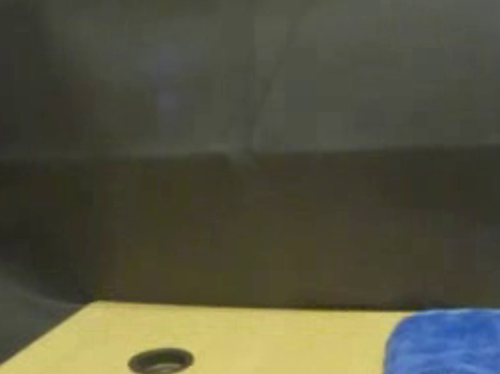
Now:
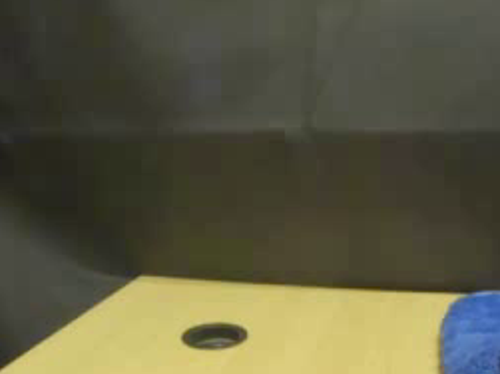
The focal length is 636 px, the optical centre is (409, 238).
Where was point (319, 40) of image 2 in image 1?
[258, 60]
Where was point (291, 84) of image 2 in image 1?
[231, 105]
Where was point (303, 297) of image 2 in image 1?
[249, 320]
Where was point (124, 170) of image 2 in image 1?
[71, 195]
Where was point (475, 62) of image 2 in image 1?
[414, 77]
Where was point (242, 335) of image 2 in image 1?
[188, 359]
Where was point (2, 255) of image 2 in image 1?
out of view
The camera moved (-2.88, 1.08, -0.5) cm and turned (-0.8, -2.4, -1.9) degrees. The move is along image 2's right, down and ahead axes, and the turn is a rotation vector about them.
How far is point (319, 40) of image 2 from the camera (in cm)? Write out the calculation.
Same point in image 1: (258, 60)
Lens distortion: too large to triangulate
Estimated depth ≈ 59.8 cm
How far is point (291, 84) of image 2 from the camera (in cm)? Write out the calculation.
Same point in image 1: (231, 105)
Lens distortion: too large to triangulate
Estimated depth ≈ 60.6 cm
